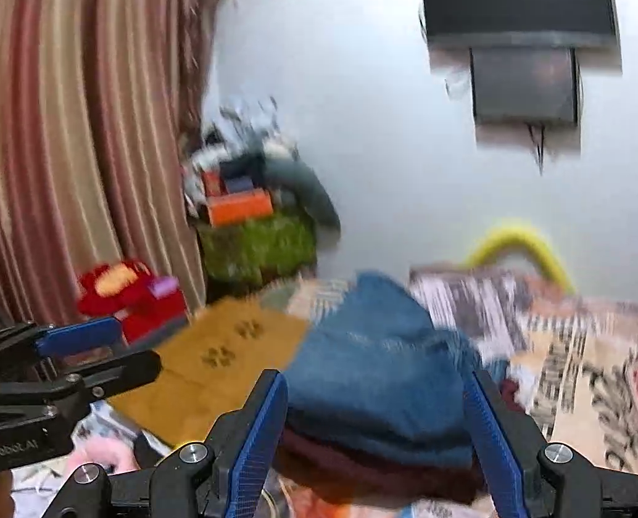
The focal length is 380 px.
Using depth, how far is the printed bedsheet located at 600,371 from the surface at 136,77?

around 206.5 cm

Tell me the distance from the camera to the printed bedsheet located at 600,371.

around 51.1 cm

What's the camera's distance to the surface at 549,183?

around 120.0 cm

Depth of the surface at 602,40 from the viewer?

around 84.3 cm

